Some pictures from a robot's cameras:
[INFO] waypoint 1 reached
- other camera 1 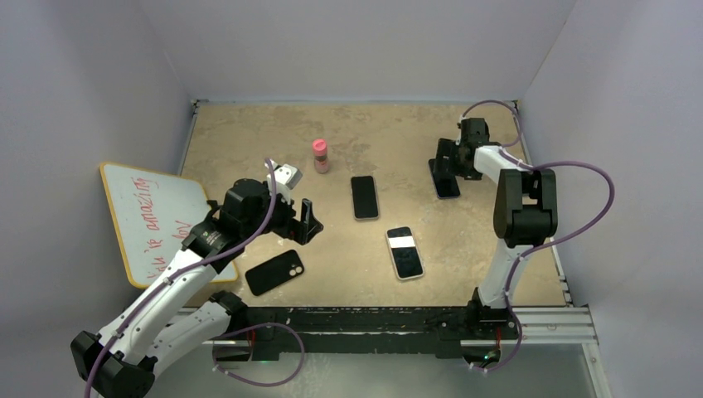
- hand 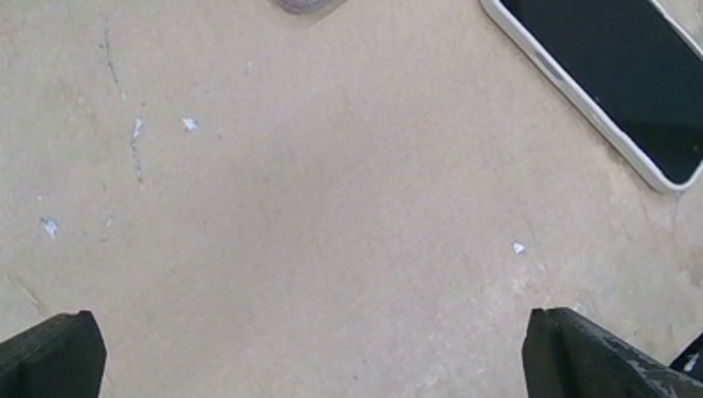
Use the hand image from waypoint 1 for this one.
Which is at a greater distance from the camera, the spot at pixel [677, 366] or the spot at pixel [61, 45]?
the spot at pixel [677, 366]
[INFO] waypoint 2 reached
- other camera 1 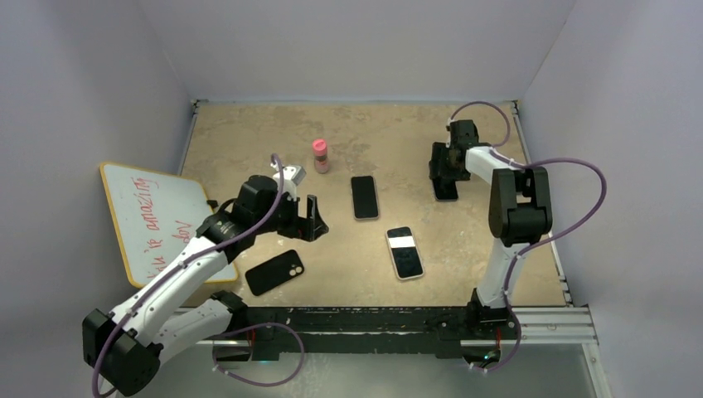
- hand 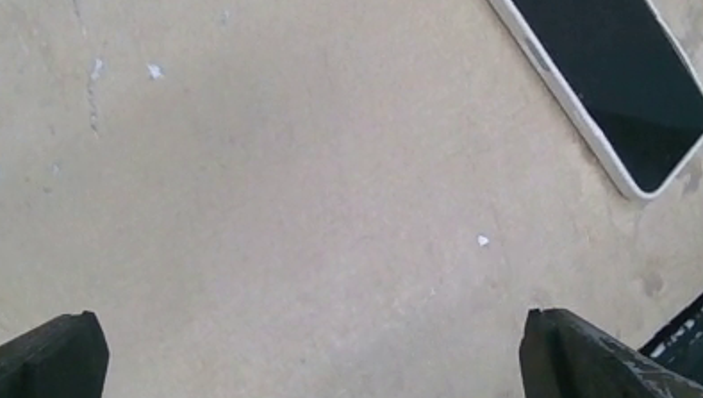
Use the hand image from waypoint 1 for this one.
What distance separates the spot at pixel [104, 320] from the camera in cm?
30.8cm
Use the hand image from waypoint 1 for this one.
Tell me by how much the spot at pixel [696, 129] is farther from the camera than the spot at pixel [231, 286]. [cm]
7.3cm
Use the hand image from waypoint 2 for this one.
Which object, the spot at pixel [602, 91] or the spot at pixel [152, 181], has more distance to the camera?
the spot at pixel [602, 91]
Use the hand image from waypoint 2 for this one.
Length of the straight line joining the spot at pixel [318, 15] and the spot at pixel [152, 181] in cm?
10.0cm
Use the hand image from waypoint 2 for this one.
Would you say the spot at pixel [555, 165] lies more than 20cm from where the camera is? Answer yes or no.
yes
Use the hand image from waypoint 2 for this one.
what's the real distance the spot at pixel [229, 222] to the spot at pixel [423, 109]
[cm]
10.3cm
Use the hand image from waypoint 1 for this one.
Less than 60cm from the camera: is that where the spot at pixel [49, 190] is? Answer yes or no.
yes
